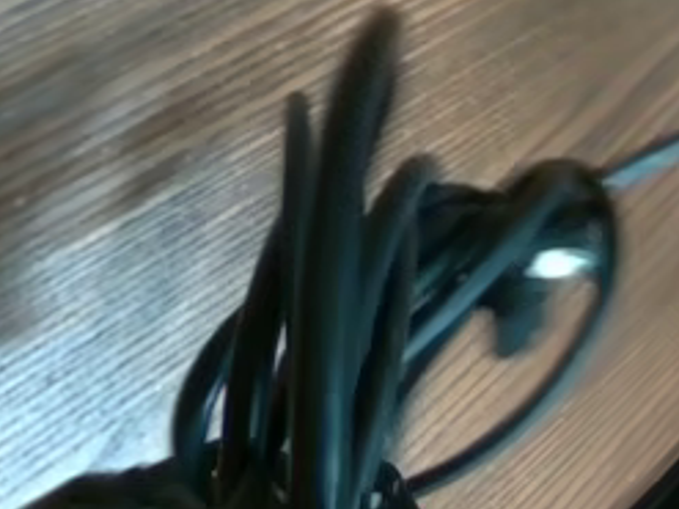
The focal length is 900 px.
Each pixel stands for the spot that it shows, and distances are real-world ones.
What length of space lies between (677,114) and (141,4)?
0.714 ft

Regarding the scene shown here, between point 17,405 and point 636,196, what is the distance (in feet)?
0.751

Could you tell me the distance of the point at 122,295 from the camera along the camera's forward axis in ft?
0.724

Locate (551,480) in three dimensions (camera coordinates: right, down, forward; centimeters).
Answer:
(8.5, 8.9, 36.4)

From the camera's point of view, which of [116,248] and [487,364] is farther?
[487,364]

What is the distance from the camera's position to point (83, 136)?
201 millimetres

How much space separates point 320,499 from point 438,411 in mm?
228

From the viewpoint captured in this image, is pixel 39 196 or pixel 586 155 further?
pixel 586 155

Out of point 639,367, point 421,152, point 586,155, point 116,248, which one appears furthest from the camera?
point 639,367

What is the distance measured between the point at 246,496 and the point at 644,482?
1.198 feet

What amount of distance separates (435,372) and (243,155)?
0.362ft

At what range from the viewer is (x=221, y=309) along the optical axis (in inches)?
9.44

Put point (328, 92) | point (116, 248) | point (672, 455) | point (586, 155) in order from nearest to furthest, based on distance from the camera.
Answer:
1. point (116, 248)
2. point (328, 92)
3. point (586, 155)
4. point (672, 455)

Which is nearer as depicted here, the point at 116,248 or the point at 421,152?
the point at 116,248

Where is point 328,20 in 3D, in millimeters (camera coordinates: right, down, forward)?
(-3, -61, 228)

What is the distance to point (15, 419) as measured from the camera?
0.215 meters

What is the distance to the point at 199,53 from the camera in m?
0.210

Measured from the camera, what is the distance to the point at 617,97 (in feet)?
1.009

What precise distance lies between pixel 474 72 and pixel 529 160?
43 millimetres

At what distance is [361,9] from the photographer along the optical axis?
233mm

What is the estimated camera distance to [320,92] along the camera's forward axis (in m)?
0.234

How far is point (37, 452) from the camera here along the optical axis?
22.2 centimetres

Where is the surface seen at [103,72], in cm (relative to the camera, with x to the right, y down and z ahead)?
(-5.3, -4.1, 19.8)
